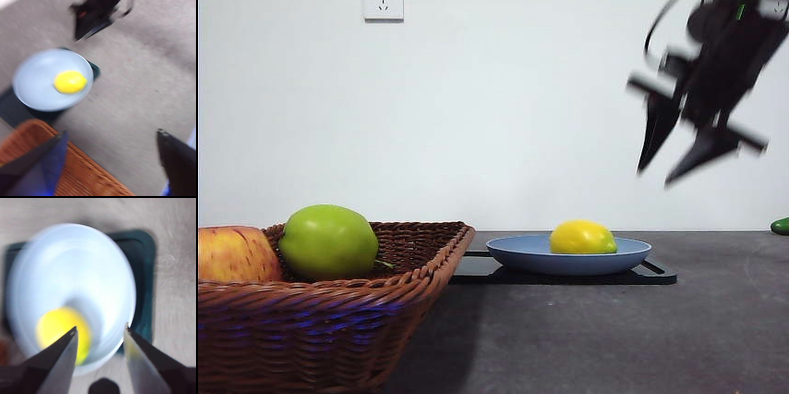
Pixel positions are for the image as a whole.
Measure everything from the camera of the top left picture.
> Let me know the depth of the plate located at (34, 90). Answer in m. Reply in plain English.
Measured from the camera, the plate located at (34, 90) is 0.514 m away.
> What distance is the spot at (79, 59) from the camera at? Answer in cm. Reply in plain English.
In this image, the depth of the spot at (79, 59) is roughly 54.1 cm.
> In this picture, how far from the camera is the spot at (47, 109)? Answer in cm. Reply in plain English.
The estimated depth of the spot at (47, 109) from the camera is 46.4 cm.
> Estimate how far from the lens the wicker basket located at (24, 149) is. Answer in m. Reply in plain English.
The distance between the lens and the wicker basket located at (24, 149) is 0.408 m.
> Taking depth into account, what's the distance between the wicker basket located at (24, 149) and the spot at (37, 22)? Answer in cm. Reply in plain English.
The segment joining the wicker basket located at (24, 149) and the spot at (37, 22) has a length of 48.1 cm.
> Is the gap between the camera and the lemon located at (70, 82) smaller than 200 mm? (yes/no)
No
